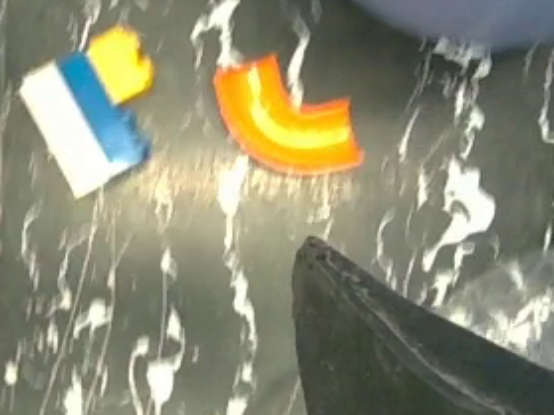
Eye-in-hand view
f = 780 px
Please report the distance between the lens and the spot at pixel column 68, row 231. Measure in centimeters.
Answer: 41.1 centimeters
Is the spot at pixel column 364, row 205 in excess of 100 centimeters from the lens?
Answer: no
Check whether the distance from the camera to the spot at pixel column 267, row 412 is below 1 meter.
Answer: yes
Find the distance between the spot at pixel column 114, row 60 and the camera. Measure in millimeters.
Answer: 385 millimeters
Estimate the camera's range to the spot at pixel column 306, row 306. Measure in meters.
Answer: 0.139 meters
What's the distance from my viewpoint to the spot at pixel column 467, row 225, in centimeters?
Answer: 44.0 centimeters
